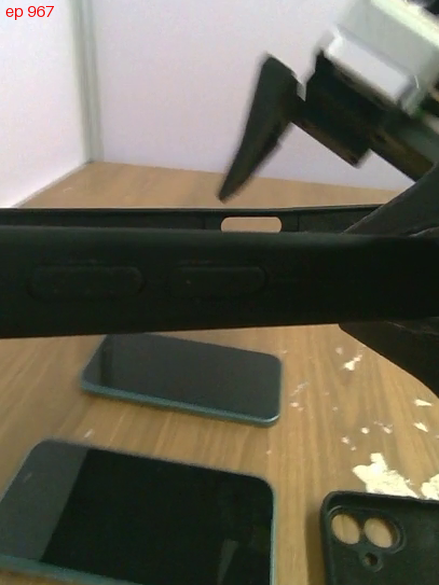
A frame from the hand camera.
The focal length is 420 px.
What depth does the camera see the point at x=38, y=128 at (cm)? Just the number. 68.8
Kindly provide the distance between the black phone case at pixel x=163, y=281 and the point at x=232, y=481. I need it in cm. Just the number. 22.2
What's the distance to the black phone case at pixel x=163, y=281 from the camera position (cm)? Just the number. 5.3
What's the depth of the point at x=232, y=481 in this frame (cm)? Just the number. 24.6
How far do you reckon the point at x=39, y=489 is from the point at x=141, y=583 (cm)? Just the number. 7.5
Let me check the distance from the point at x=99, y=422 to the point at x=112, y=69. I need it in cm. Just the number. 73.7
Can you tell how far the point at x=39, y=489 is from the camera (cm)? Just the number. 23.0
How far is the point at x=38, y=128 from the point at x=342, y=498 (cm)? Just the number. 69.9
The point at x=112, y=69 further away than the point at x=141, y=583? yes
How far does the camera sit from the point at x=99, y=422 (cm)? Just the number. 28.4
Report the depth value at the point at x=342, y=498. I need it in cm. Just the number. 24.1
